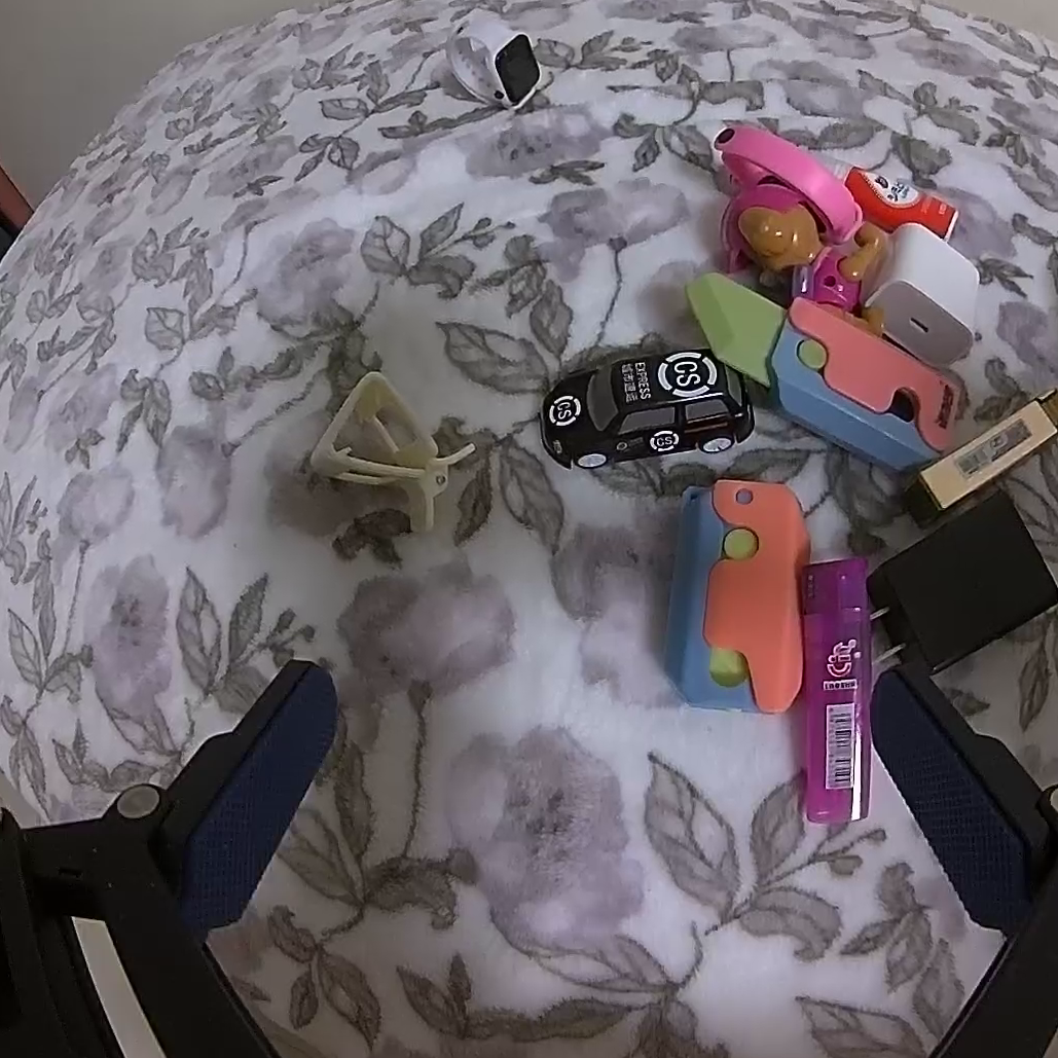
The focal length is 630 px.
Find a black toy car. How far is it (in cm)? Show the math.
Position in the image: (662, 400)
Endpoints: (539, 421), (748, 395)
Apparent size = √((748 - 539)² + (421 - 395)²) = 211 px
True size ≈ 7.1 cm
Depth = focal length · true size / apparent size = 630 · 7.1 / 211 = 21.2 cm
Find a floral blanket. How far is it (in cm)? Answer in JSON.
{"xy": [548, 887], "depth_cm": 17.0}
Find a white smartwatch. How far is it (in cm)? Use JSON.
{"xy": [497, 66], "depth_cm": 28.2}
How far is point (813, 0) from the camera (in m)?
0.345
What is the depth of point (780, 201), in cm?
21.9
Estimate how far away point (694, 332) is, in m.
0.241
